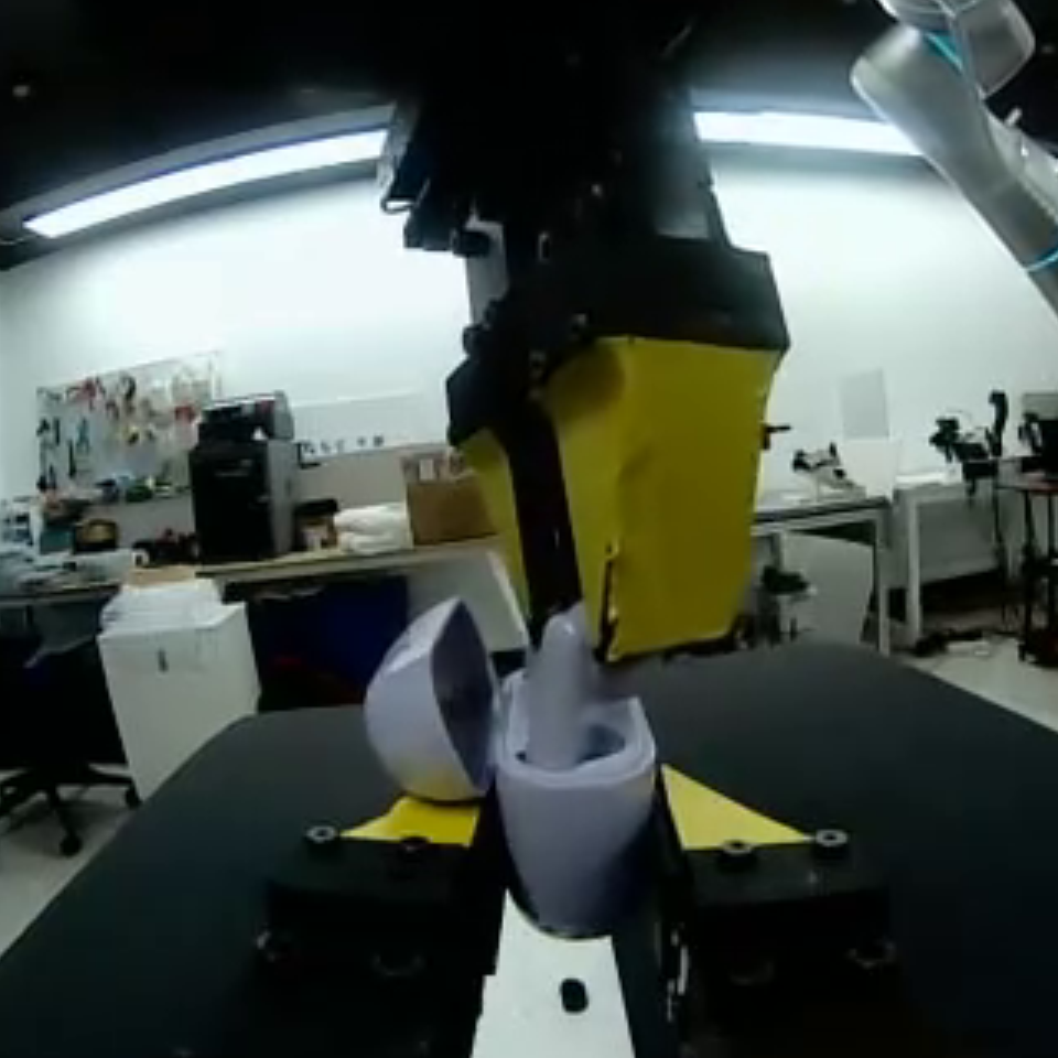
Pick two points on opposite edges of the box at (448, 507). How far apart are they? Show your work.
Actual span: about 31.9 cm
Opposite edges: (439, 452), (454, 540)
Apparent span = sqrt((454 - 439)^2 + (540 - 452)^2) = 89 px
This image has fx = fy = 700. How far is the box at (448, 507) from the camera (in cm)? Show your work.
Distance = focal length * actual span / apparent span = 700 * 31.9 / 89 = 250.9 cm
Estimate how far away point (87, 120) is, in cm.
235.8
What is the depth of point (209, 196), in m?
2.925
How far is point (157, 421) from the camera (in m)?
2.923
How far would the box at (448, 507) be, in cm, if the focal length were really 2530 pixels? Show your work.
Distance = focal length * actual span / apparent span = 2530 * 31.9 / 89 = 906.8 cm
